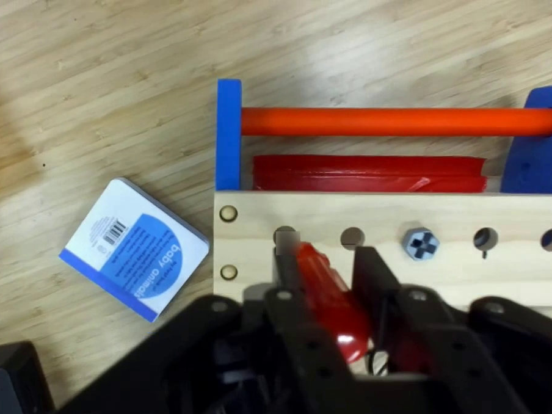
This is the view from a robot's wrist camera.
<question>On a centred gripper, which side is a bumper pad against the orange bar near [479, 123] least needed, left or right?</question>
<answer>left</answer>
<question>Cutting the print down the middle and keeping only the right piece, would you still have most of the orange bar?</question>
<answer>yes</answer>
